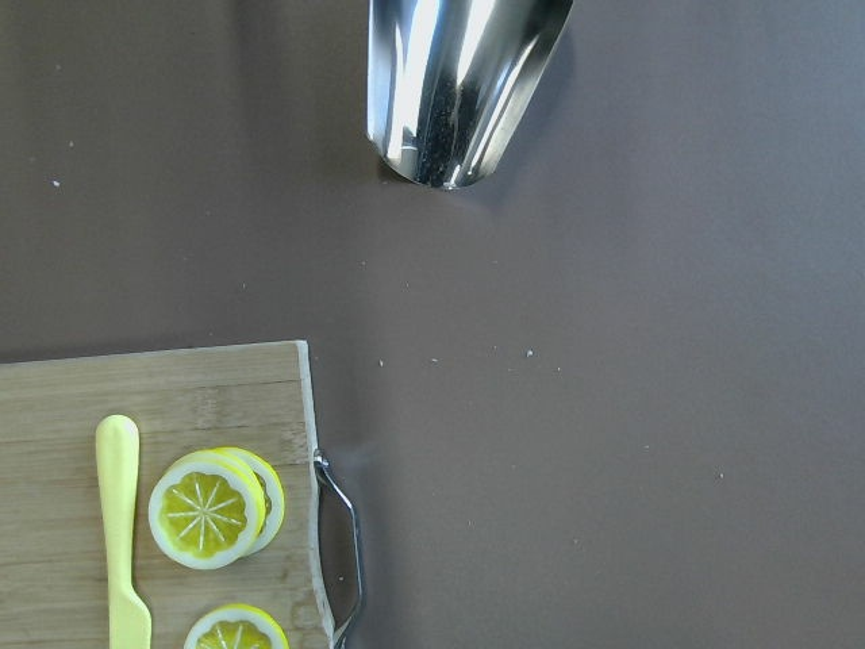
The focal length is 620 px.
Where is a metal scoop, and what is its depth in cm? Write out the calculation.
Position in the image: (457, 66)
Endpoints: (368, 94), (531, 94)
Span in the image = 531 − 368 = 163 px
True span ≈ 8.0 cm
Distance from the camera = focal length × true span ÷ span in the image = 620 × 8.0 ÷ 163 = 30.4 cm
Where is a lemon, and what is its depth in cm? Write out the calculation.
Position in the image: (235, 625)
Endpoints: (193, 626), (277, 626)
Span in the image = 277 − 193 = 84 px
True span ≈ 4.4 cm
Distance from the camera = focal length × true span ÷ span in the image = 620 × 4.4 ÷ 84 = 32.5 cm
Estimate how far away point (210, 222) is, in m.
0.342
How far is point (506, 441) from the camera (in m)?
0.338
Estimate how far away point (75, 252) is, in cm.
34.7
